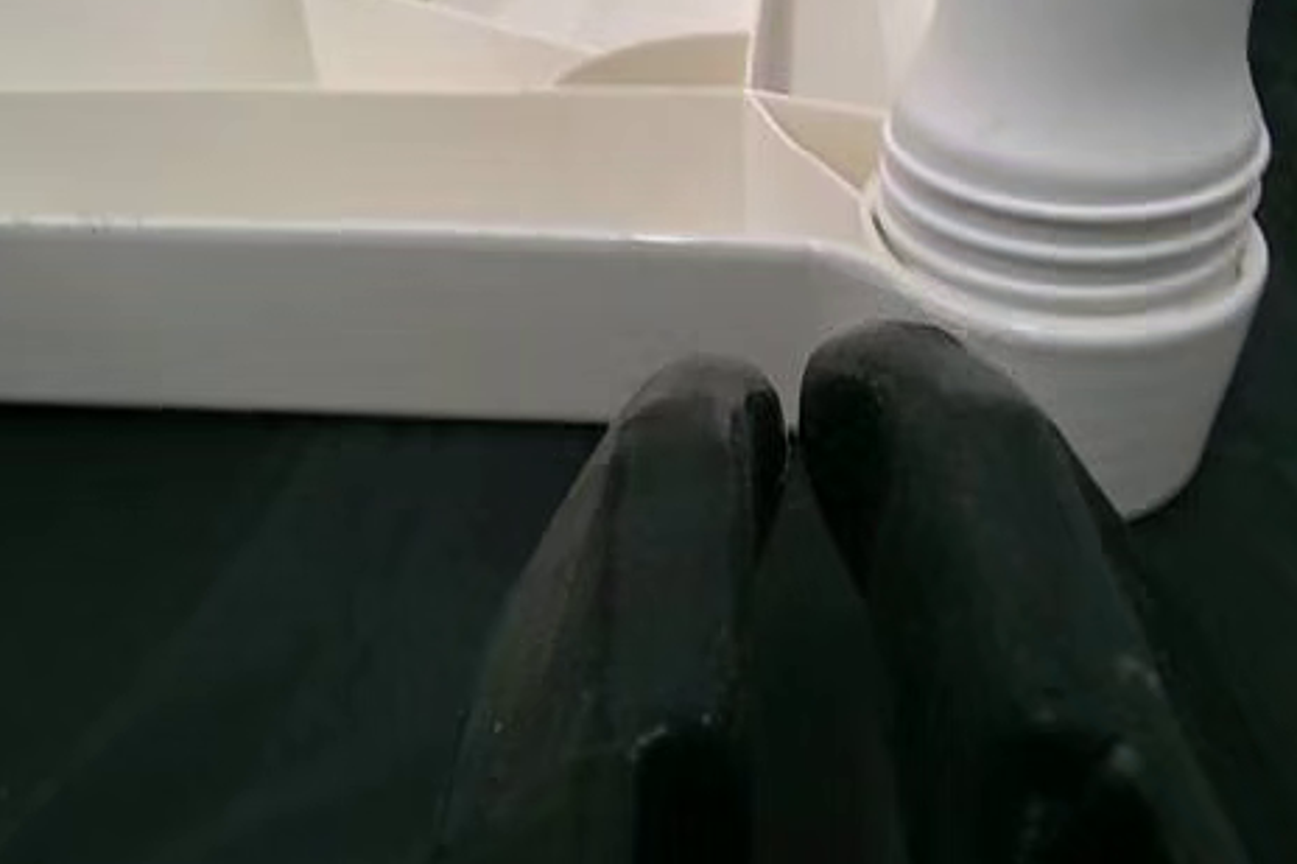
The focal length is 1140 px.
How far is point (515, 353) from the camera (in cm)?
14.4
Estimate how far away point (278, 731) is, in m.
0.120
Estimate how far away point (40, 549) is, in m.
0.143
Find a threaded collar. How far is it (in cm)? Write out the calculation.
Position in the image: (1077, 202)
Endpoints: (875, 201), (1251, 229)
Apparent size = √((1251 - 875)² + (229 - 201)²) = 377 px
True size ≈ 4.0 cm
Depth = focal length × true size / apparent size = 1140 × 4.0 / 377 = 12.1 cm
